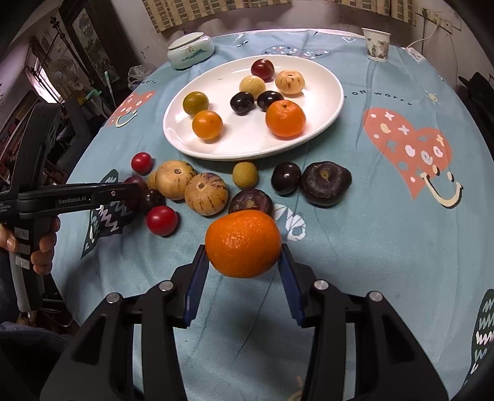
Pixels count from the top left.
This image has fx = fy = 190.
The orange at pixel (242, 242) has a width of 44 mm.
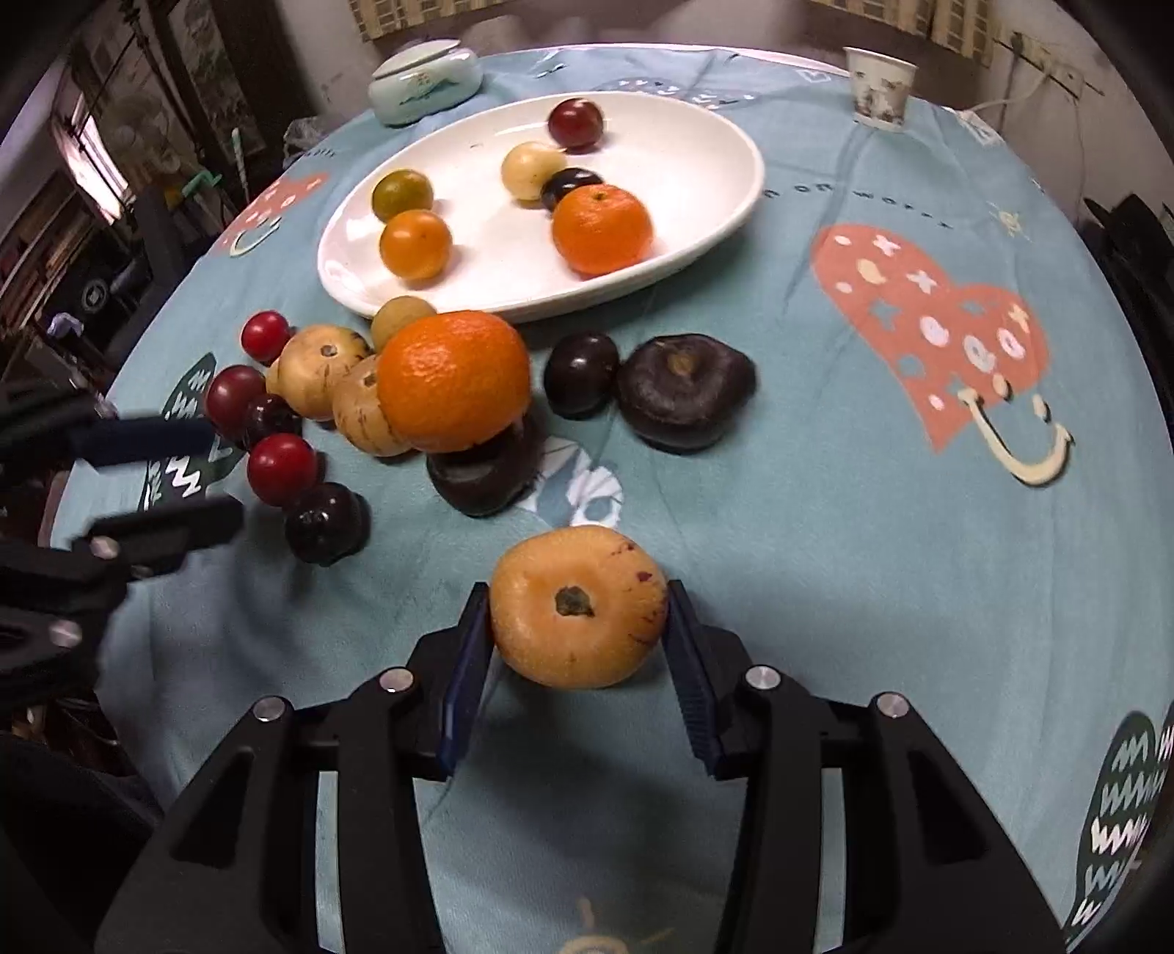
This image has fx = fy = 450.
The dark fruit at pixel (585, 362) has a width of 25 mm.
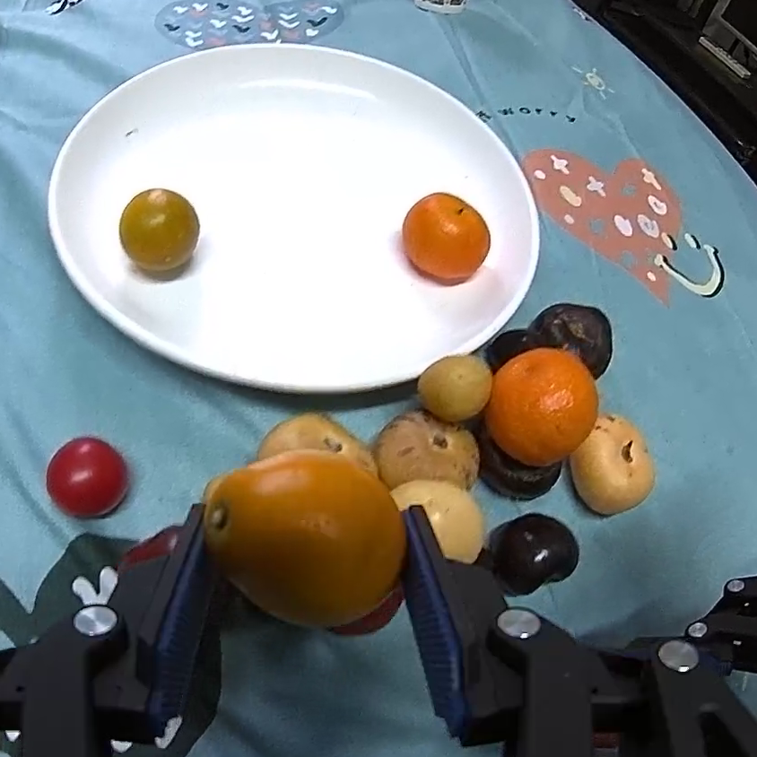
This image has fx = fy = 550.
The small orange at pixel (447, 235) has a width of 43 mm.
